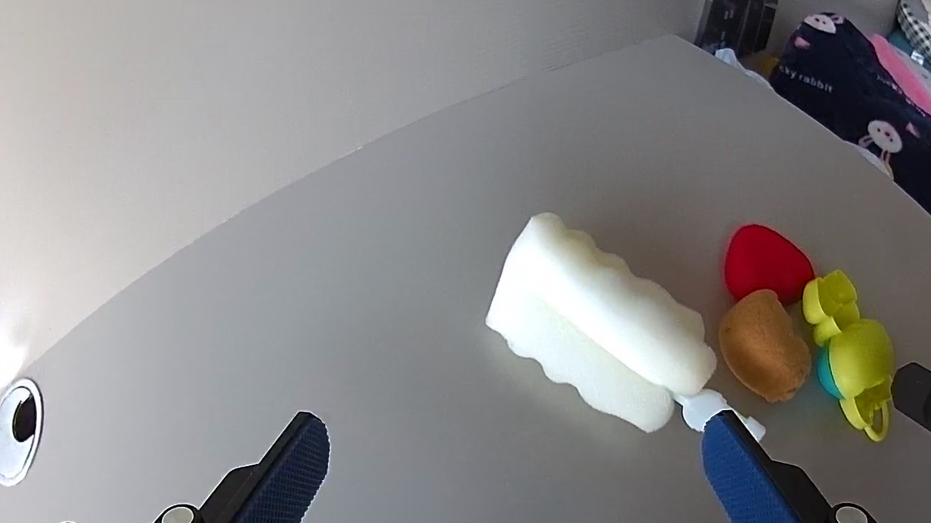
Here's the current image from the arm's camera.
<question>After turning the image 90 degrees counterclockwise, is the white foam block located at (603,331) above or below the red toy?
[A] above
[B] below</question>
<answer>B</answer>
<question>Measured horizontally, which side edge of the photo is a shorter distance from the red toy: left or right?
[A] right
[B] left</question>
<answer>A</answer>
